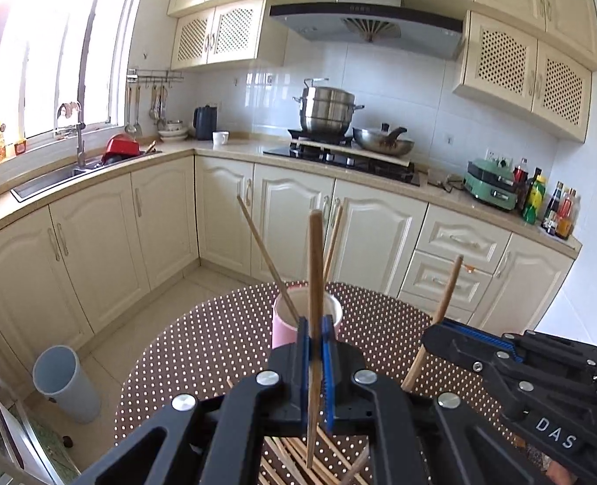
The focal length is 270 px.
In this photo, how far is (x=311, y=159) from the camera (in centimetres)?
123.0

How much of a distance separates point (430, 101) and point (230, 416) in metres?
1.684

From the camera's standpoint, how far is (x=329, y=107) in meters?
1.209

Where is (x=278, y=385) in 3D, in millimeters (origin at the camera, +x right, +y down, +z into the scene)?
(-7, 44, 75)

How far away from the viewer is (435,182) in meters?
1.132

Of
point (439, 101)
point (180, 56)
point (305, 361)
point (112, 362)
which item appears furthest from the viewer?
point (180, 56)

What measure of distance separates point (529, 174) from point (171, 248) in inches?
86.31

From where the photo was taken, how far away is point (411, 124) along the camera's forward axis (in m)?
1.380

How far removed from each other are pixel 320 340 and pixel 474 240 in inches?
44.56

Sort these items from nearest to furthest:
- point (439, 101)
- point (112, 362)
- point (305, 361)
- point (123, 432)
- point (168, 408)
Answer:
1. point (168, 408)
2. point (305, 361)
3. point (123, 432)
4. point (112, 362)
5. point (439, 101)

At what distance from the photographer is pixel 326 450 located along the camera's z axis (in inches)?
9.45

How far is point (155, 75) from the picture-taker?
1.417 meters

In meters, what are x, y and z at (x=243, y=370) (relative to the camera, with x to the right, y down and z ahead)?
(-0.078, 0.174, 0.336)

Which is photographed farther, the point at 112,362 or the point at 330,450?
the point at 112,362

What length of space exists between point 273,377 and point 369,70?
1720 millimetres

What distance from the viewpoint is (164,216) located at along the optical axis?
1309 millimetres

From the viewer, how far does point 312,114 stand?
49.04 inches

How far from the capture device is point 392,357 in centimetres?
37.6

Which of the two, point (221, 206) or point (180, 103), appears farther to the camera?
point (180, 103)

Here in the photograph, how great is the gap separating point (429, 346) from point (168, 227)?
146.3cm

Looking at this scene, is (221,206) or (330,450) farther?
(221,206)

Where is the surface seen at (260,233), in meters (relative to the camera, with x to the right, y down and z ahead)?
(-0.201, -0.048, 1.418)

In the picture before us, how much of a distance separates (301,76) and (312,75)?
0.079 metres
